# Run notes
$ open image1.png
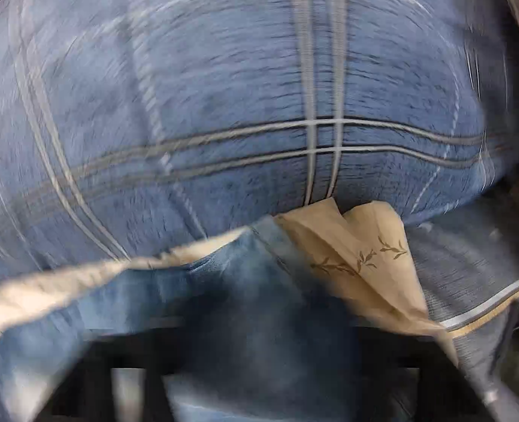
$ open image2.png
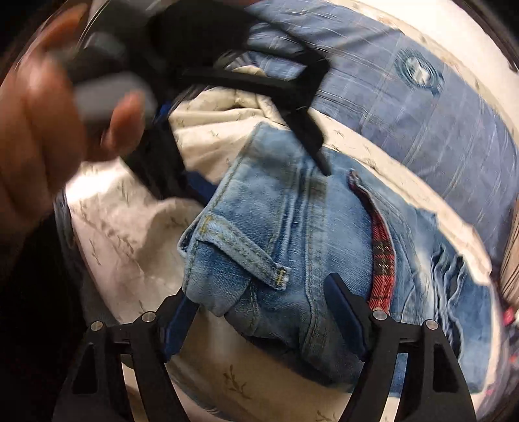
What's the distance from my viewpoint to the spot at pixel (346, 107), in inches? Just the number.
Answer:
15.6
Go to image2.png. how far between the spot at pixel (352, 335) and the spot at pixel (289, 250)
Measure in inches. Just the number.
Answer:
2.1
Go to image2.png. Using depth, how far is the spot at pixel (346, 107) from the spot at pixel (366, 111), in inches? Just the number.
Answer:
1.9
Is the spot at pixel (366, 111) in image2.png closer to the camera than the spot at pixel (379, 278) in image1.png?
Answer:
No
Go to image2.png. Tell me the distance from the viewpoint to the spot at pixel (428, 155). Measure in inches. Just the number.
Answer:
13.7
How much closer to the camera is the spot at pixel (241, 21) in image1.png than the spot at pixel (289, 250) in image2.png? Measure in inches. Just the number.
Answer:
1.4
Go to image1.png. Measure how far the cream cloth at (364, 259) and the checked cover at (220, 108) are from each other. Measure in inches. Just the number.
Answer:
3.9
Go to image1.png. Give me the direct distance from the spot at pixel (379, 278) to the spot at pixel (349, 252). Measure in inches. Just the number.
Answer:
0.8
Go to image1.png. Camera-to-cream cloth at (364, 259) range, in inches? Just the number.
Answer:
4.2
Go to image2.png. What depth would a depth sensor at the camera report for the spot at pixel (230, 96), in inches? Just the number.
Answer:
13.1
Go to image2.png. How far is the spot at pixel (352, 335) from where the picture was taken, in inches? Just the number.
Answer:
2.7
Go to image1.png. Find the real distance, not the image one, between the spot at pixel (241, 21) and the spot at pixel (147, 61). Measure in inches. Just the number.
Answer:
1.6
